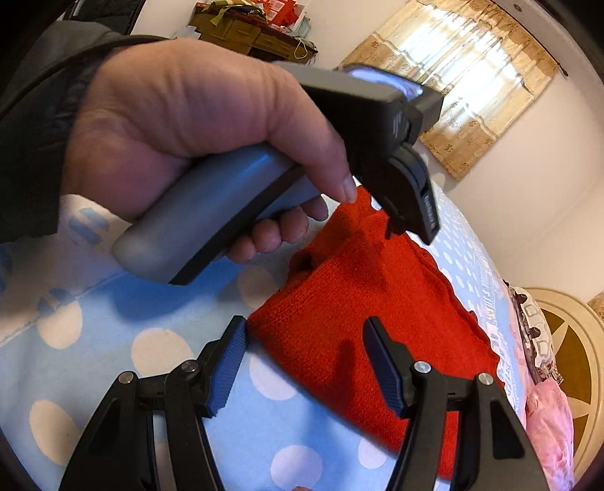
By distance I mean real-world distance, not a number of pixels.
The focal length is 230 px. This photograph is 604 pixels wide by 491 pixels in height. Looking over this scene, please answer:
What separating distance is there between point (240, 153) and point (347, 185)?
0.050 meters

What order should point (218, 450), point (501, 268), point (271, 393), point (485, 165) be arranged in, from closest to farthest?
point (218, 450), point (271, 393), point (485, 165), point (501, 268)

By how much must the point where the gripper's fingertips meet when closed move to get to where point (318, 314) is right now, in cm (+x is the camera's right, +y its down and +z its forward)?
(0.7, -0.6, 0.0)

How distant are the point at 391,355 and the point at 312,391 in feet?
0.167

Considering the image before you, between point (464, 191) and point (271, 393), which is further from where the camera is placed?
point (464, 191)

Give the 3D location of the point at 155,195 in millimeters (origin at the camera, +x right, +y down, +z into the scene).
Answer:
(-50, -22, 65)

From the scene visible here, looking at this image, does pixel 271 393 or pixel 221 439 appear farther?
pixel 271 393

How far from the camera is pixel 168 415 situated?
4.7 cm

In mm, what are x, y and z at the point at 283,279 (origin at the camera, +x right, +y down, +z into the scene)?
(-13, 12, 143)

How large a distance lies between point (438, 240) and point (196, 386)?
1.558 feet

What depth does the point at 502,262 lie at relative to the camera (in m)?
1.547

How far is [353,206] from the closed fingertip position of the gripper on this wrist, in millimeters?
136

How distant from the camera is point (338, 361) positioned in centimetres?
12.0

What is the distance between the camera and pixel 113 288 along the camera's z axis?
8.0 centimetres

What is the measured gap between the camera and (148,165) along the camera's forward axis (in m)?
0.055

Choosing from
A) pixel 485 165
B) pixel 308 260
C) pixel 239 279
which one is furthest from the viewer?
pixel 485 165

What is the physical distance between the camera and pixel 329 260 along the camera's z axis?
0.498 ft

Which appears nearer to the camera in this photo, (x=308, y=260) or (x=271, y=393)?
(x=271, y=393)

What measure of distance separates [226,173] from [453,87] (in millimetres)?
2103

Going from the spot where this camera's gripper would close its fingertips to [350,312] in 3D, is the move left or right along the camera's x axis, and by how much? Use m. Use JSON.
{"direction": "right", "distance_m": 0.029}

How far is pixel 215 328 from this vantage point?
0.101 m

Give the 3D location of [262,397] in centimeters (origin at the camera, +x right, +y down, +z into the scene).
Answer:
(-2.0, 6.4, 9.4)

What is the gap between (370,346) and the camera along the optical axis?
10.0 centimetres

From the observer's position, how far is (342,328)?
5.27 inches

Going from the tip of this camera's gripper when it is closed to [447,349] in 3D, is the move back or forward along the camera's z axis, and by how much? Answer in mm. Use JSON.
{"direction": "forward", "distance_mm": 64}

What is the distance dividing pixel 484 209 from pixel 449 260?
68.18 inches

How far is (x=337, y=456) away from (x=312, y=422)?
28 mm
